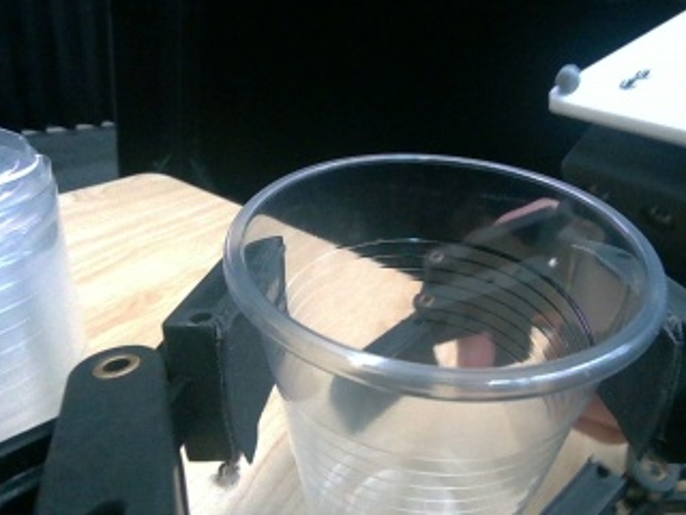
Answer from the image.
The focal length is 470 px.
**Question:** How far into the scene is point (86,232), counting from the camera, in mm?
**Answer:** 437 millimetres

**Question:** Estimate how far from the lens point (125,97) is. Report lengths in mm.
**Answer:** 1503 millimetres

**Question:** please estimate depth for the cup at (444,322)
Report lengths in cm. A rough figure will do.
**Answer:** 13 centimetres

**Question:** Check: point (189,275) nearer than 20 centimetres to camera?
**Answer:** no

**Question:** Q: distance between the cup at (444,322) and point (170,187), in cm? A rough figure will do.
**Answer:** 49 centimetres

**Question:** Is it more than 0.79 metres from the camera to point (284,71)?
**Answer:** yes

